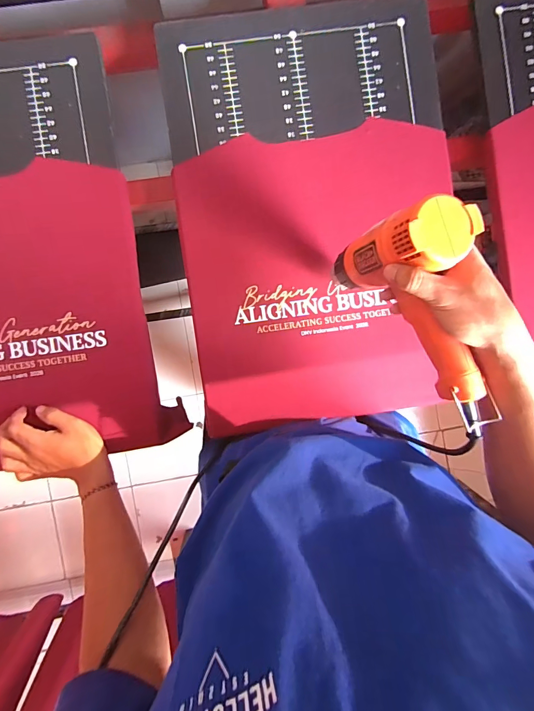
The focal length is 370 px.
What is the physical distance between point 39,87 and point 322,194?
43.0 cm

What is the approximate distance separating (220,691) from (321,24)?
0.73 meters

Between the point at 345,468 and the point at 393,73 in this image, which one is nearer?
the point at 345,468

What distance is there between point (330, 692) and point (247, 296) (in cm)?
40.9

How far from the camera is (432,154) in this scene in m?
0.50

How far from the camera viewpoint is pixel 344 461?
39.0 centimetres

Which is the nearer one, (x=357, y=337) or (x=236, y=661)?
(x=236, y=661)

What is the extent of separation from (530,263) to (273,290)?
389 mm

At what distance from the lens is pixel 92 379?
521 millimetres

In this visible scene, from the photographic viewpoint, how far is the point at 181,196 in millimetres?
492

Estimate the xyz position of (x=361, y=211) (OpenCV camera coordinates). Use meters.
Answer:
(0.135, -0.211, 0.512)

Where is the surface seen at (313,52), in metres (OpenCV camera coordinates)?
(0.068, -0.442, 0.486)

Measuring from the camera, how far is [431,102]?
1.699 feet

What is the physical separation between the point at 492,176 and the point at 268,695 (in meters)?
0.66

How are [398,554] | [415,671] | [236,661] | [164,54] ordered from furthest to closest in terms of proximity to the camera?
[164,54] → [398,554] → [236,661] → [415,671]

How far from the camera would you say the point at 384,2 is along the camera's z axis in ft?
1.59

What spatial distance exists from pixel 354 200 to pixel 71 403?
1.648 ft

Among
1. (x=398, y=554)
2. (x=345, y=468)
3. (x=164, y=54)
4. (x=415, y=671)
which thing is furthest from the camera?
(x=164, y=54)

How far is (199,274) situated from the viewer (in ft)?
1.67

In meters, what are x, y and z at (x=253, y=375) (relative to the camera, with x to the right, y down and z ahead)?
(-0.021, 0.025, 0.538)

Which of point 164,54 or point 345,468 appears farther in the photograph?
point 164,54

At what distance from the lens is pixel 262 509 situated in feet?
1.14

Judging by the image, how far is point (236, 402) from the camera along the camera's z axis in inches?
21.18
